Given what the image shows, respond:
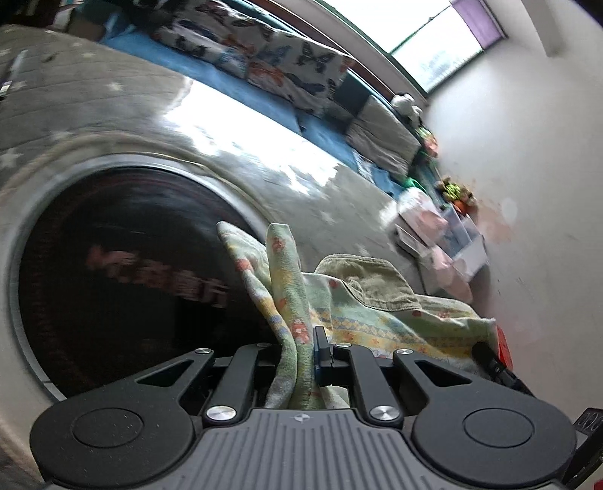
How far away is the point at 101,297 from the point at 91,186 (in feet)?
0.32

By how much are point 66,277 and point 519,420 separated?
9.15 inches

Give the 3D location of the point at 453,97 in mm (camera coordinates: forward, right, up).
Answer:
(2148, 1506, 1686)

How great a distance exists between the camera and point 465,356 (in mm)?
246

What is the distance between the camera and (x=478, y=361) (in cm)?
23.6

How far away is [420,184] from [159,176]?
2.15 metres

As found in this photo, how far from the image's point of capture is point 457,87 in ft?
6.98

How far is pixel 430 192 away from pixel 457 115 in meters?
1.01

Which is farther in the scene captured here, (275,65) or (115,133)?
(275,65)

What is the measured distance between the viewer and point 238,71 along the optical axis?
1.22m

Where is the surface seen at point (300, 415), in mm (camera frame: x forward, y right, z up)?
(60, -1, -36)

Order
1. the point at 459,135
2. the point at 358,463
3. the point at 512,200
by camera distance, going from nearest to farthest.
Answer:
the point at 358,463, the point at 512,200, the point at 459,135

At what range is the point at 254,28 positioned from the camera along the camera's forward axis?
1.15 m

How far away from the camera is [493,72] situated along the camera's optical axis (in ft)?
5.75

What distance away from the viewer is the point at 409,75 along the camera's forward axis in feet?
7.26

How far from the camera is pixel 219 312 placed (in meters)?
0.21

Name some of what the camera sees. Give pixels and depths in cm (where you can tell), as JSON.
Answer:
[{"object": "pale green garment", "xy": [361, 313]}, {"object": "olive corduroy hood", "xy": [374, 278]}, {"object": "black round cooktop", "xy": [121, 271], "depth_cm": 16.8}]

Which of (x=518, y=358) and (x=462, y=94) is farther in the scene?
(x=462, y=94)
